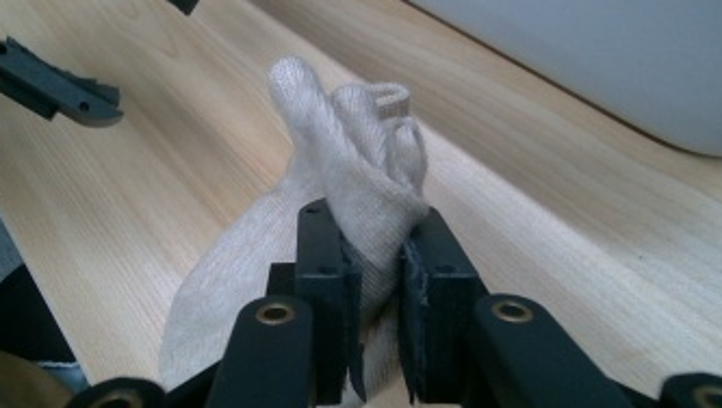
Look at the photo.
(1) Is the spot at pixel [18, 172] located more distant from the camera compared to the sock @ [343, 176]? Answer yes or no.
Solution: Yes
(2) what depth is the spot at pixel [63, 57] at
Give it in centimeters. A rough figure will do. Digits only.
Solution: 27
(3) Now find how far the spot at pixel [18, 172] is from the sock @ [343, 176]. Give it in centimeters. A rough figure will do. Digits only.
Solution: 24
